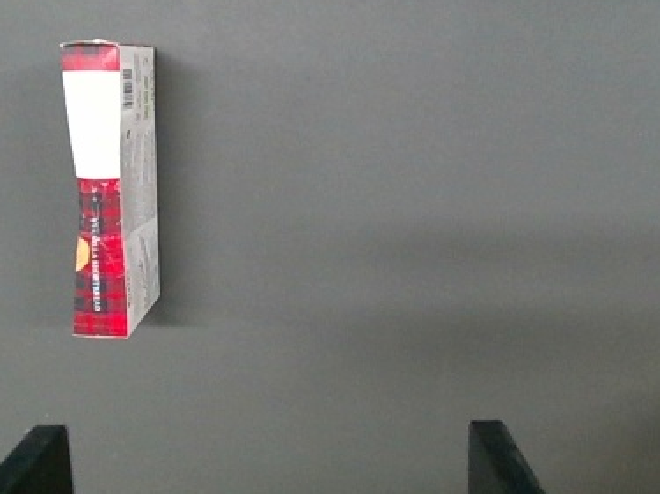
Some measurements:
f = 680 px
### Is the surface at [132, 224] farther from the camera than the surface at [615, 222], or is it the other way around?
The surface at [615, 222]

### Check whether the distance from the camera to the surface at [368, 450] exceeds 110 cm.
Nope

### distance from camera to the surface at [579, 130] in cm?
Approximately 54.7 cm

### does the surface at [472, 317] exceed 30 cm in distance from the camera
Yep

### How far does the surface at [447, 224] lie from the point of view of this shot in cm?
Approximately 56.5 cm

